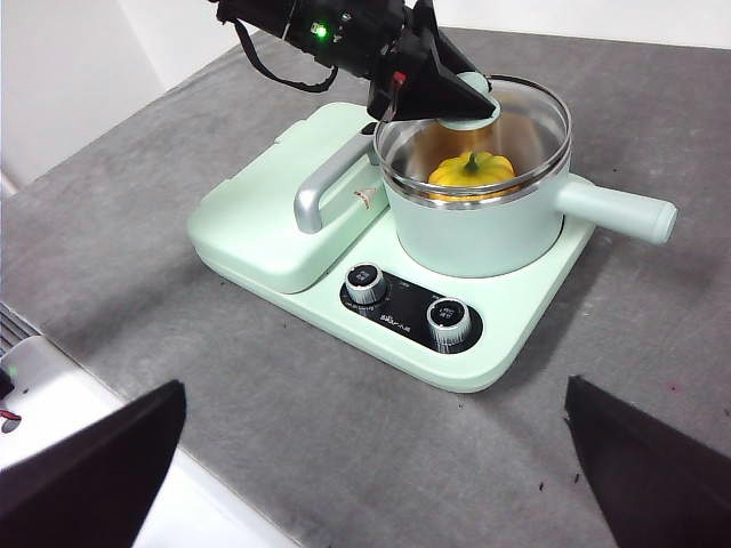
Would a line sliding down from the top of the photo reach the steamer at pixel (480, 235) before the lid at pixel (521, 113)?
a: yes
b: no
b
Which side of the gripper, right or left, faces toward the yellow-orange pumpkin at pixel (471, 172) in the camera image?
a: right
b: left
a
